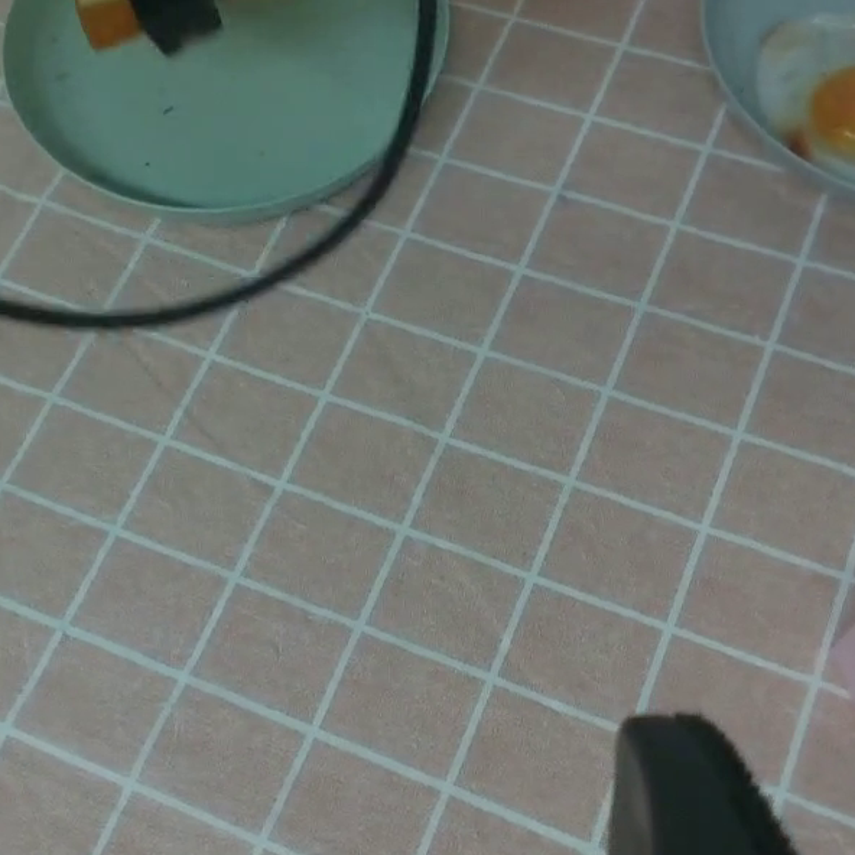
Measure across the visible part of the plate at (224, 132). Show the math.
True span ≈ 16.6 cm
Opposite edges: (10, 99), (406, 84)
Span in the image = √((406 - 10)² + (99 - 84)²) = 396 px
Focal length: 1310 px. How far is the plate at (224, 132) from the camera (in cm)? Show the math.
Distance from the camera = focal length · true span / span in the image = 1310 · 16.6 / 396 = 54.9 cm
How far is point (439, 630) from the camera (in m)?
0.450
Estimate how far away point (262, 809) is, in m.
0.429
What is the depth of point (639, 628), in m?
0.444
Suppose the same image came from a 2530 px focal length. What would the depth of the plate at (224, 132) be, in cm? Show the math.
Distance from the camera = focal length · true span / span in the image = 2530 · 16.6 / 396 = 106.1 cm
